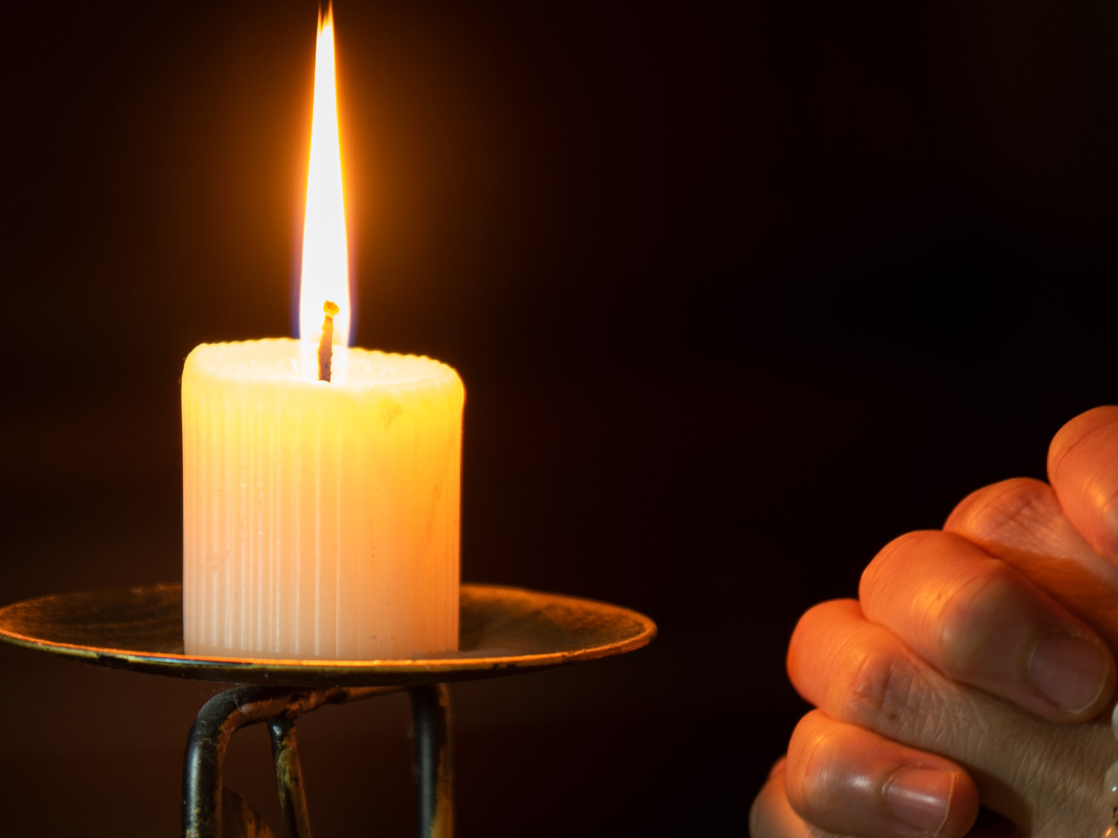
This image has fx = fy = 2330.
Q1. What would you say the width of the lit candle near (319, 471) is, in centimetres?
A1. 3.5 cm

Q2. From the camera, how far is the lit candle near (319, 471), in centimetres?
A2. 29.3 cm

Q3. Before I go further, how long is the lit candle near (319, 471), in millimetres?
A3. 81 mm

